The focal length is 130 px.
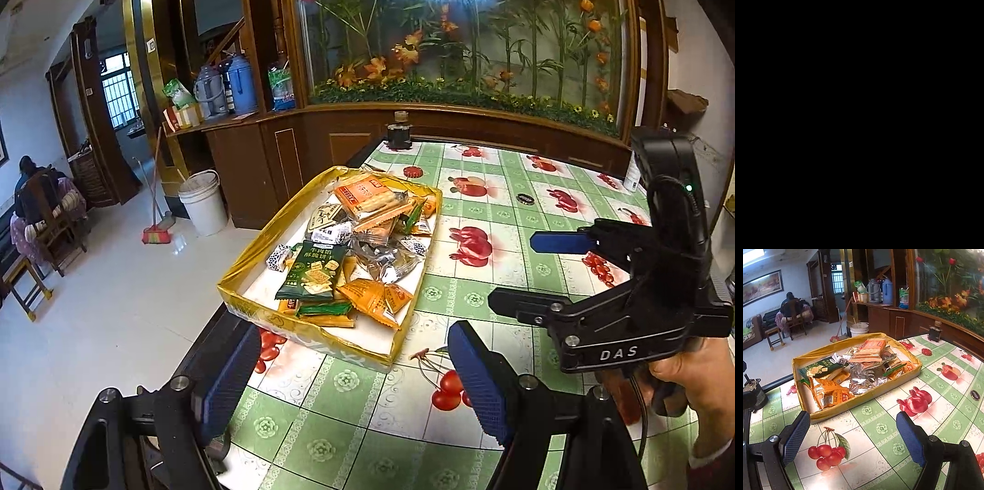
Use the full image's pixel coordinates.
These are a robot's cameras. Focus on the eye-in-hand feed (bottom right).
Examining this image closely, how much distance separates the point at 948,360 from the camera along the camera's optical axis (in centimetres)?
37.9

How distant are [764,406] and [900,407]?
318 millimetres

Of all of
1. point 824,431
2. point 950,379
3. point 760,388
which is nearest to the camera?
point 824,431

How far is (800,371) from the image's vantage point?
0.246 metres

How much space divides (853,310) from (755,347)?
3135mm

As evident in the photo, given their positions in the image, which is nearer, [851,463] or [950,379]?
[851,463]

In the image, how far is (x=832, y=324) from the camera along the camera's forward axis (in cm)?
346.7

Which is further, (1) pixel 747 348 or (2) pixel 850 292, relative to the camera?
(1) pixel 747 348

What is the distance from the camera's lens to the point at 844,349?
1.225ft

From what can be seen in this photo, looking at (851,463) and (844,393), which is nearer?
(851,463)

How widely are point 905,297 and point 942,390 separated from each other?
1.348m

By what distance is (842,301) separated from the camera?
3798 millimetres

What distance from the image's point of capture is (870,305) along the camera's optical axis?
1.520m

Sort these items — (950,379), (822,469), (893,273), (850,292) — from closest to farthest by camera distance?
(822,469)
(950,379)
(893,273)
(850,292)

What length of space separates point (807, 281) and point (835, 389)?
5192 mm

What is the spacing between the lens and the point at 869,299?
158.5 centimetres

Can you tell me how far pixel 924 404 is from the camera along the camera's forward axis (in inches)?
9.48

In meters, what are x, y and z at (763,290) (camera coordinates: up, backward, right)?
(3.057, -2.906, -3.531)

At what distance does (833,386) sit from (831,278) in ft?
12.658

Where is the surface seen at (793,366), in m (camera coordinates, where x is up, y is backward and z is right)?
(0.010, -0.275, -0.168)

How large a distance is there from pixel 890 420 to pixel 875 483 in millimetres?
116

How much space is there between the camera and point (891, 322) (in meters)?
1.411

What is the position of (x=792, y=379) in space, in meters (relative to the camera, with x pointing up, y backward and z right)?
(-0.026, -0.311, -0.193)
